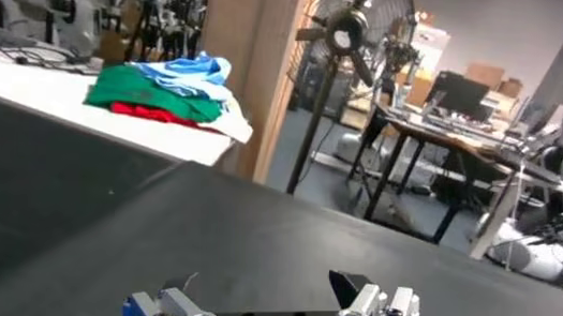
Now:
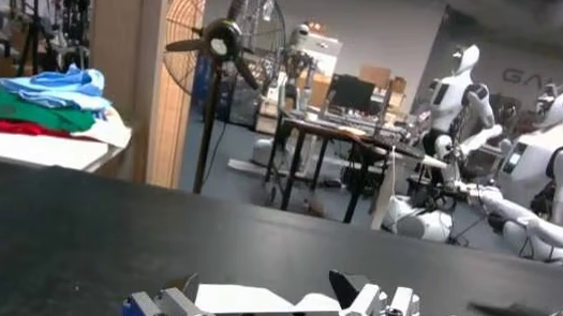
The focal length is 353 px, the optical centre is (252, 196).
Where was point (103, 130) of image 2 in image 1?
[227, 122]
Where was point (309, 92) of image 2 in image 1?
[408, 89]
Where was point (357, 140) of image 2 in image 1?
[472, 153]
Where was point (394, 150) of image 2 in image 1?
[522, 170]
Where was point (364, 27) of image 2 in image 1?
[480, 19]
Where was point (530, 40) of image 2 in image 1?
out of view
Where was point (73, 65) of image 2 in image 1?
[203, 53]
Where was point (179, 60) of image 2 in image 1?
[292, 50]
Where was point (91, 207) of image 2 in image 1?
[235, 215]
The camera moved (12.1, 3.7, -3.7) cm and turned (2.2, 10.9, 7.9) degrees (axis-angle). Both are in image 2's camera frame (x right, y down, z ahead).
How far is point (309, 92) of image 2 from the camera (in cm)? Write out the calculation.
Match in image 1: (408, 89)
Lens distortion: small
Without the rotation = (408, 89) rotated by (-2.2, -10.9, -7.9) degrees = (318, 95)
Disparity in x = 318 - 309 = 9 px, too small to triangulate
Depth ≈ 416.2 cm
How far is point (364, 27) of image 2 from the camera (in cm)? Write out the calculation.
Match in image 1: (480, 19)
Lens distortion: small
Without the rotation = (480, 19) rotated by (-2.2, -10.9, -7.9) degrees = (370, 28)
Disparity in x = 370 - 364 = 6 px, too small to triangulate
Depth ≈ 684.4 cm
